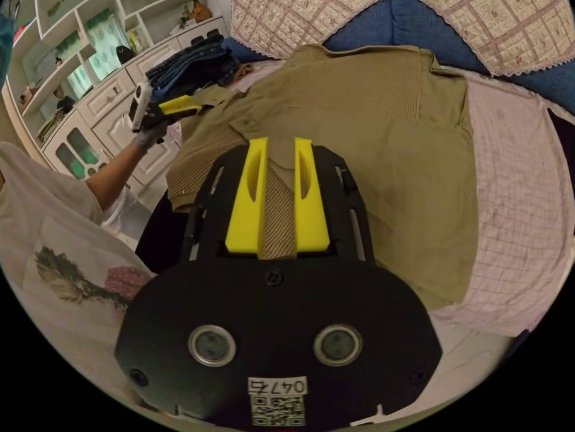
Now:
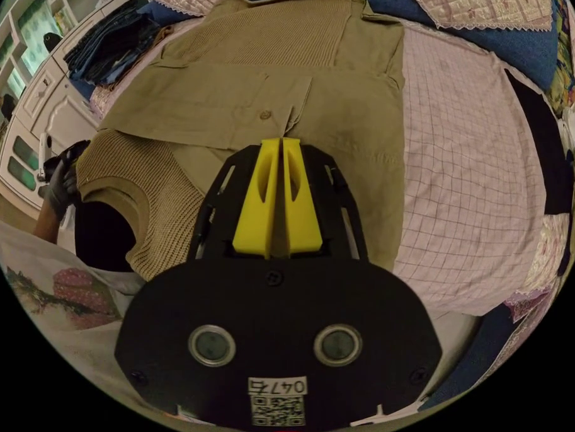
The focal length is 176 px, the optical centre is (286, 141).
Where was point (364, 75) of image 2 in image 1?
[443, 127]
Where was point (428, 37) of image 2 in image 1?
[486, 87]
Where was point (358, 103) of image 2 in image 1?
[441, 151]
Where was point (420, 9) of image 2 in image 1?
[477, 60]
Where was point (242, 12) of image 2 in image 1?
[326, 61]
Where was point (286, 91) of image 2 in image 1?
[385, 138]
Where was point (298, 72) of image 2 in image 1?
[392, 123]
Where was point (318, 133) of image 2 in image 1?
[415, 174]
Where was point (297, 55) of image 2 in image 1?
[387, 107]
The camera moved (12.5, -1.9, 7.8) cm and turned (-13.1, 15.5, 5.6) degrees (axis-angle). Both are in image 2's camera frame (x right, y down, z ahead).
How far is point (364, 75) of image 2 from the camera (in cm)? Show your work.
Same point in image 1: (443, 127)
Lens distortion: too large to triangulate
Estimated depth ≈ 34.9 cm
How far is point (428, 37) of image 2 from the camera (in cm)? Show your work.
Same point in image 1: (486, 87)
Lens distortion: too large to triangulate
Estimated depth ≈ 44.6 cm
